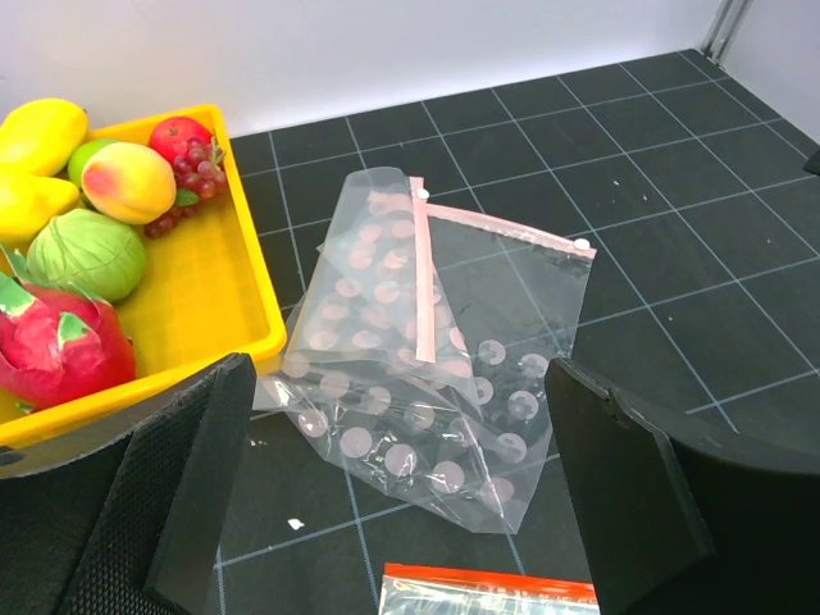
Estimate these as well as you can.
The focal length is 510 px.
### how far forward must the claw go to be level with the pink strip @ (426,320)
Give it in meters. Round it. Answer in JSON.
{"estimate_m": 0.21}

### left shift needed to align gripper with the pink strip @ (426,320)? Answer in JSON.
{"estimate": false}

